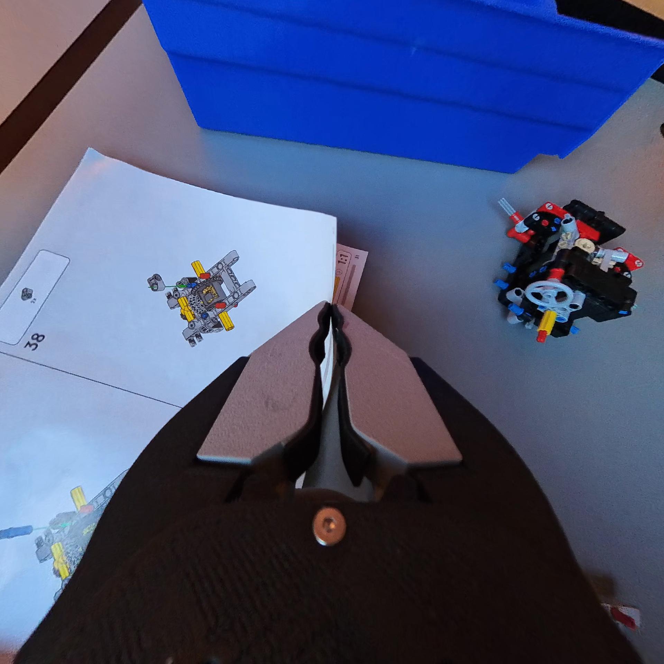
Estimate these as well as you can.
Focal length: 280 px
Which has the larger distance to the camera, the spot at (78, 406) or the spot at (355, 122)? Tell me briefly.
The spot at (355, 122) is more distant.
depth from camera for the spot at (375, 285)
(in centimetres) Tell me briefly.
Maybe 20.0 cm.
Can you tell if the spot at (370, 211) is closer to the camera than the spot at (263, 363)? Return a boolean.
False
